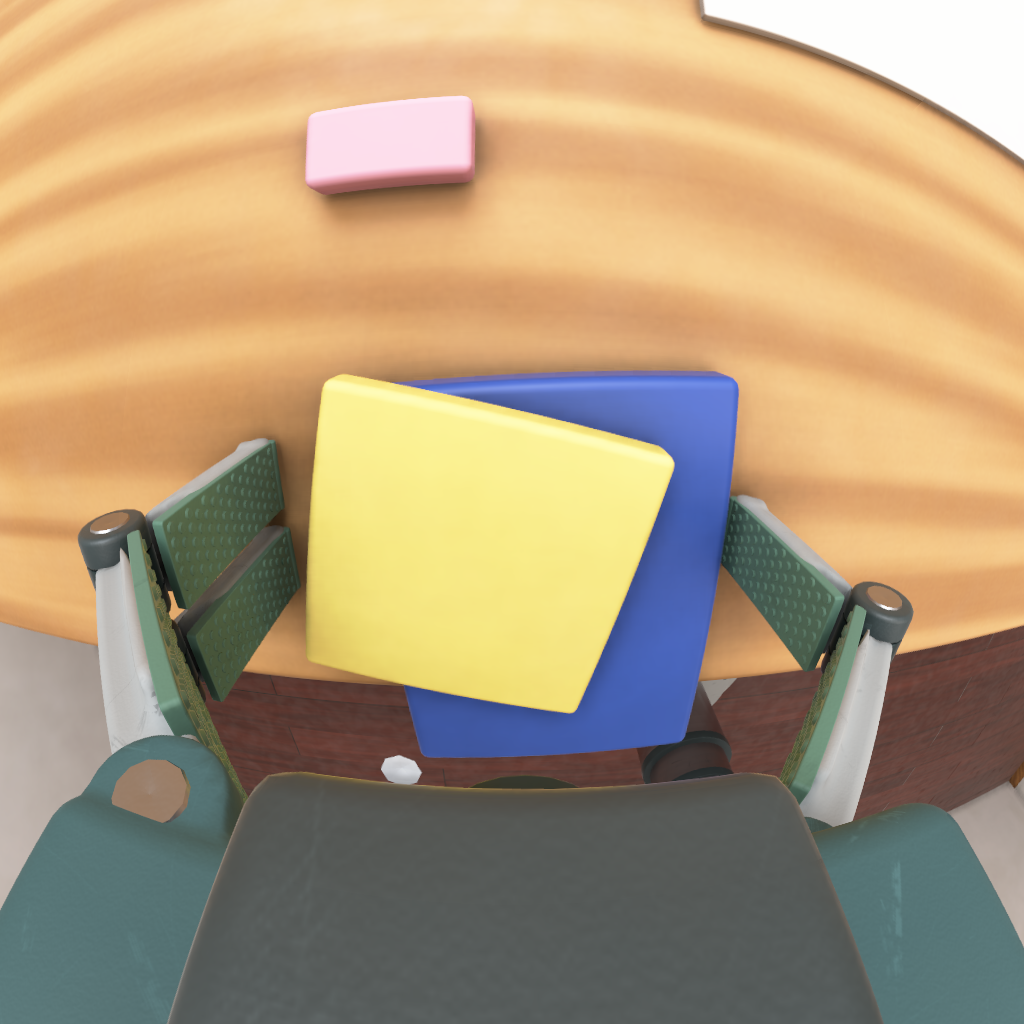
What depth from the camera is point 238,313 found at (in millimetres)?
145

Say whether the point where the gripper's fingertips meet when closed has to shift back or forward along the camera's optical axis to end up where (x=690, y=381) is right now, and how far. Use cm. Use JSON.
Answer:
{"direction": "back", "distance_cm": 3.7}

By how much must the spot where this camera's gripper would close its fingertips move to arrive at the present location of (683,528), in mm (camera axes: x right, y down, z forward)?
(58, 2, -18)

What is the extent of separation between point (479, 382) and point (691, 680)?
140mm

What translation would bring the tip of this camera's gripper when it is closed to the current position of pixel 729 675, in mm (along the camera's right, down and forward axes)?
(102, 72, 32)

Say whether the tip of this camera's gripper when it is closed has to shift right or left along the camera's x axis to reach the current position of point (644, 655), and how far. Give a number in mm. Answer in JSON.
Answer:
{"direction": "right", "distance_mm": 51}

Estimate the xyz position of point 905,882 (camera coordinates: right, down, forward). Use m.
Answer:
(0.038, 0.036, 0.028)

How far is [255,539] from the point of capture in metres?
0.165

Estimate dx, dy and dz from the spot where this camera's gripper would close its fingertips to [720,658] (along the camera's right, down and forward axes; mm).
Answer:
(94, 62, 27)

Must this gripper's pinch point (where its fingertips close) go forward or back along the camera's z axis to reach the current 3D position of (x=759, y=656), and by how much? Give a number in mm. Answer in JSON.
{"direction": "forward", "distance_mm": 28}

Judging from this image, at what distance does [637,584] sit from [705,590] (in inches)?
1.03

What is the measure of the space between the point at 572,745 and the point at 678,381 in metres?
0.153

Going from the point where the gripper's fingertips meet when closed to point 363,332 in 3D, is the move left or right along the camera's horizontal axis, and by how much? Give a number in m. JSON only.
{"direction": "left", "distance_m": 0.046}

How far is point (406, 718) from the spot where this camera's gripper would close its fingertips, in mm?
1202

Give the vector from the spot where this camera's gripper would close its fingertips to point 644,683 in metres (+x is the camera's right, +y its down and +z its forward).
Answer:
(0.054, 0.064, 0.008)

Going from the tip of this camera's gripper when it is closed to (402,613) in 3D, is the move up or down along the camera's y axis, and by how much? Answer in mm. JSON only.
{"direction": "down", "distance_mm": 28}

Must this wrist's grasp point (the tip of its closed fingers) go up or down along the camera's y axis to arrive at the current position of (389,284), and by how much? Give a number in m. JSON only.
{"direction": "up", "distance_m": 0.075}

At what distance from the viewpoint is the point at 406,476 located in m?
0.134

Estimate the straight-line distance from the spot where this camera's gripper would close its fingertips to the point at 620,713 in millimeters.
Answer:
93

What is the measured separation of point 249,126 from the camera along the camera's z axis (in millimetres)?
117
